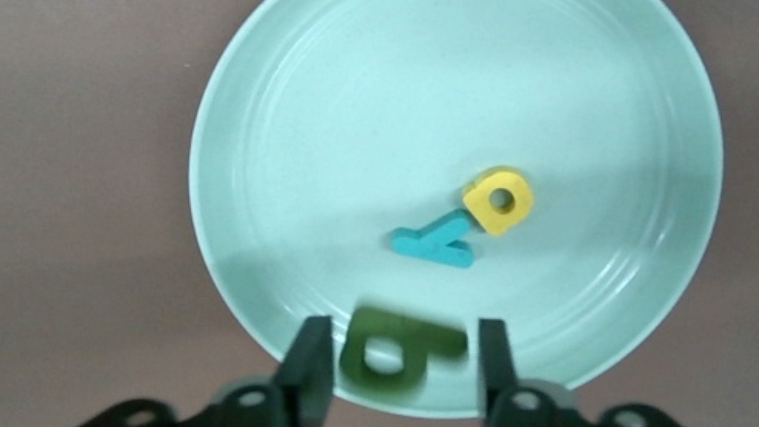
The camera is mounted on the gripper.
Are my finger tips less than 4.7 cm off from the green plate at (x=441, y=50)? True or false?
False.
